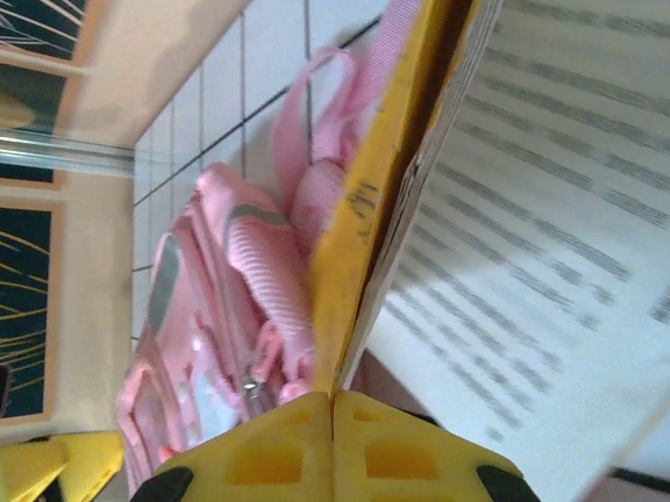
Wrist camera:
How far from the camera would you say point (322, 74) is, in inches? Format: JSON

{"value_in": 11.1}

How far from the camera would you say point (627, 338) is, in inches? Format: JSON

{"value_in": 5.6}

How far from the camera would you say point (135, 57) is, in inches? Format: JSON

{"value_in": 18.1}

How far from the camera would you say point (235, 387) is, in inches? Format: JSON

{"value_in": 9.5}

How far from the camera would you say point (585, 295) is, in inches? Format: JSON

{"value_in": 6.0}

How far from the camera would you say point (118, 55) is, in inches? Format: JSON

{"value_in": 17.9}

